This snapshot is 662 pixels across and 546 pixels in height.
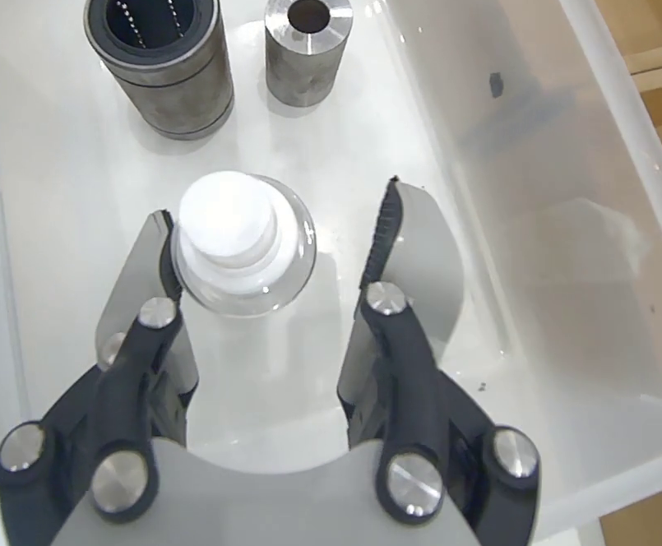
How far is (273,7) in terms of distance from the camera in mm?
153

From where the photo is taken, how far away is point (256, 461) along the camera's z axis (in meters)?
0.194

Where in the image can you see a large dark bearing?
[159,49]

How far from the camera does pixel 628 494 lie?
0.392 feet

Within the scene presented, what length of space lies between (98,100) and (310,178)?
0.122m

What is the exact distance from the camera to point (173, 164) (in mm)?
192

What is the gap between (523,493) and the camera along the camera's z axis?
0.235 ft

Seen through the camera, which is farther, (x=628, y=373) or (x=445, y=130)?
(x=445, y=130)

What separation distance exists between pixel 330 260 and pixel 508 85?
11.1cm

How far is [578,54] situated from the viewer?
0.120m

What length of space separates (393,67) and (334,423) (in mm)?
189

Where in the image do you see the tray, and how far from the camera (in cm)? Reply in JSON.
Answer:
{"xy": [594, 140], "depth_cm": 12.7}

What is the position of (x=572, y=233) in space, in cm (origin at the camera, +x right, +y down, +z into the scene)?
(8.8, -1.5, 15.1)

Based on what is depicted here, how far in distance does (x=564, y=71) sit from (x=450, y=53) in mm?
69

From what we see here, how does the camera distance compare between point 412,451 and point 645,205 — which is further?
point 645,205

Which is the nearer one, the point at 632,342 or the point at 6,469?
the point at 6,469

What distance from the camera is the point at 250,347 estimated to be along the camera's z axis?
195 mm

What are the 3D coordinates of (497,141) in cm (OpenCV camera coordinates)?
(7.2, -5.7, 17.2)

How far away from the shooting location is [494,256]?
20.5 cm

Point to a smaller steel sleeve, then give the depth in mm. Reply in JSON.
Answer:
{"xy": [306, 40], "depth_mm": 153}
